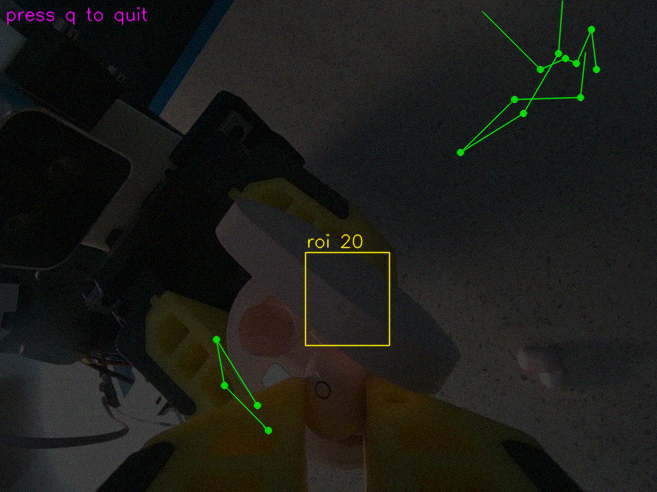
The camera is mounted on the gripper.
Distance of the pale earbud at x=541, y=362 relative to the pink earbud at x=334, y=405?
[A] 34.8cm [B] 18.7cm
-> B
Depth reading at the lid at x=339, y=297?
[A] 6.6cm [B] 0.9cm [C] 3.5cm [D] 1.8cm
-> A
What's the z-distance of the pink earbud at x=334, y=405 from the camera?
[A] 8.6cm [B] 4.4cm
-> A
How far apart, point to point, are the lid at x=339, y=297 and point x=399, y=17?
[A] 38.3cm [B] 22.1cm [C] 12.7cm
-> A
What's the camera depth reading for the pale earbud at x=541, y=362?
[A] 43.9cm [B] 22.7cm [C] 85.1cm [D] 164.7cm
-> B
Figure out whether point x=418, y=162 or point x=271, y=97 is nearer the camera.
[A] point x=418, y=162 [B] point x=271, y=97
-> A
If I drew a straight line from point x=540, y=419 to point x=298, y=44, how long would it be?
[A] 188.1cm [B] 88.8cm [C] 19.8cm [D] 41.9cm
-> D
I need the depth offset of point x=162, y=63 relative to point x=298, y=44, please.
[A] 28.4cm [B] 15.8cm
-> B
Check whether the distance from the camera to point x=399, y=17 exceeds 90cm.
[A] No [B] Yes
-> A
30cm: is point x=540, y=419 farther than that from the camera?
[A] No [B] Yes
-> A
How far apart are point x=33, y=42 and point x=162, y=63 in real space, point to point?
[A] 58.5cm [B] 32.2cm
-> A
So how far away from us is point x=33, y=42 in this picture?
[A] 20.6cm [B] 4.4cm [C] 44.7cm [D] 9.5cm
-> D
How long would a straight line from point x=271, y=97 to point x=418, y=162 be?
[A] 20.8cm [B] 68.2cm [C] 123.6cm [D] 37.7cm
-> A
